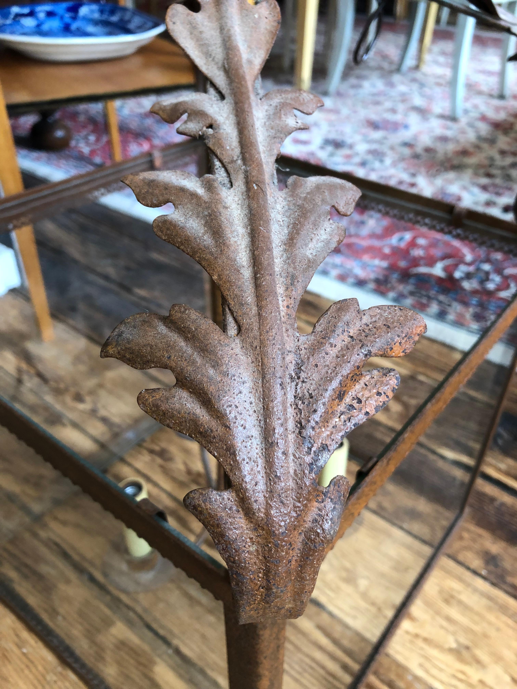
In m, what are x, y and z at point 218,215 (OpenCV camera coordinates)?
(-0.02, -0.08, 0.32)

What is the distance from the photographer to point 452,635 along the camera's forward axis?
26.9 inches

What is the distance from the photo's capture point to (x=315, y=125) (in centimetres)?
203

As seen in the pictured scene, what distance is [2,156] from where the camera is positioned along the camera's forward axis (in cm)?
83

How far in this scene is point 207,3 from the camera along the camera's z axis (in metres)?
0.44

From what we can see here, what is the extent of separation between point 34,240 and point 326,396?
27.6 inches

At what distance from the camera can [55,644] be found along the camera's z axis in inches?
23.1

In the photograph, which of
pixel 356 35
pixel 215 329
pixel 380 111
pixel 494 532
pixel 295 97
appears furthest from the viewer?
pixel 356 35

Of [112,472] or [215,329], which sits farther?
[112,472]

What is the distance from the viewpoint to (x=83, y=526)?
67 centimetres

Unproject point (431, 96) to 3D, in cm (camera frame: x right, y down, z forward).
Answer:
(78, -112, 242)

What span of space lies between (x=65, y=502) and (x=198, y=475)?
215 mm

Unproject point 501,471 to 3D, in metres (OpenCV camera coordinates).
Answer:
(0.41, 0.22, 0.92)

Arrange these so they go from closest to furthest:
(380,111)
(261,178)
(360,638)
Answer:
1. (261,178)
2. (360,638)
3. (380,111)

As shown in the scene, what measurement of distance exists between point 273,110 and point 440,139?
1.79 m

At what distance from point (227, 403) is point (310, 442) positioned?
44 millimetres

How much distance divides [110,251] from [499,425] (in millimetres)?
916

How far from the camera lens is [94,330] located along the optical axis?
3.35 ft

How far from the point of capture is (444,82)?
8.60ft

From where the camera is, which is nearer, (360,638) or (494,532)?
(360,638)

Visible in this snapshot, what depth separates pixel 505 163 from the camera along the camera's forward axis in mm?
1764

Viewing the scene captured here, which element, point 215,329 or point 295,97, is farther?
point 295,97

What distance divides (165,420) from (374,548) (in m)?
0.58
